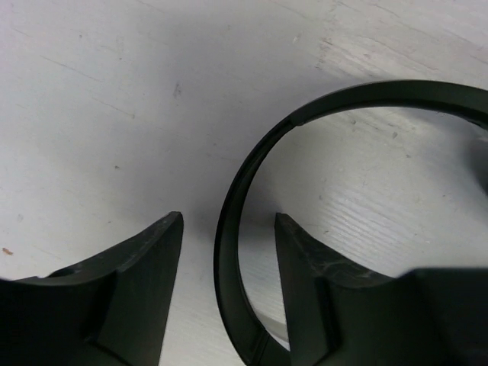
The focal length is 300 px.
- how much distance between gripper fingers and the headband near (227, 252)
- 20 millimetres, roughly.
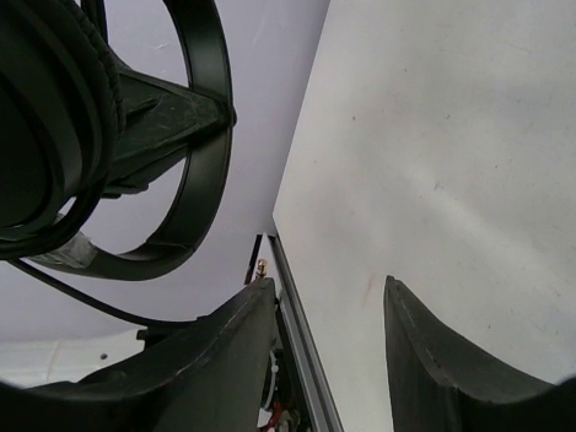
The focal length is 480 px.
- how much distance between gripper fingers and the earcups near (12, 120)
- 92 millimetres, roughly.
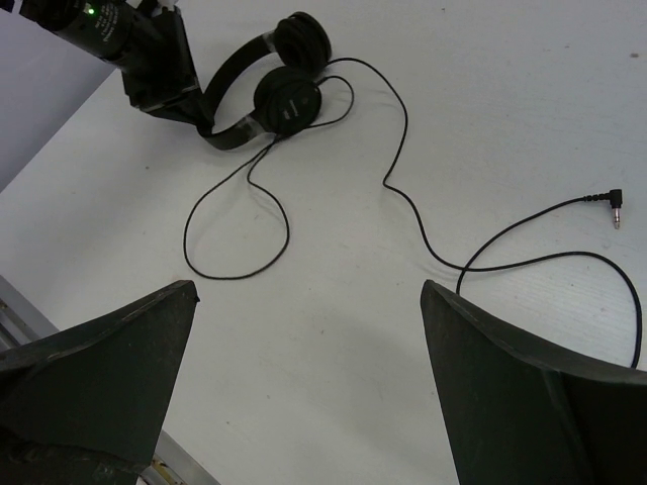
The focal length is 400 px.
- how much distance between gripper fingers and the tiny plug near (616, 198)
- 260 millimetres, roughly.
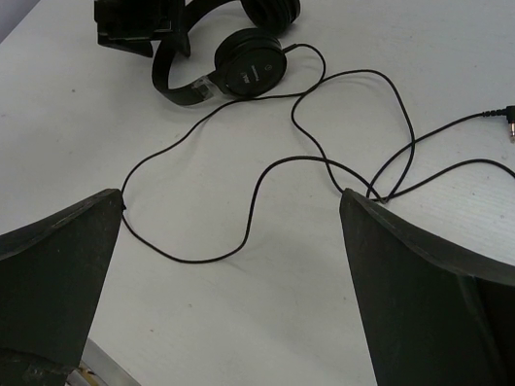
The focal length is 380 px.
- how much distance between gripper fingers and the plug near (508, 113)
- 261 millimetres, roughly.
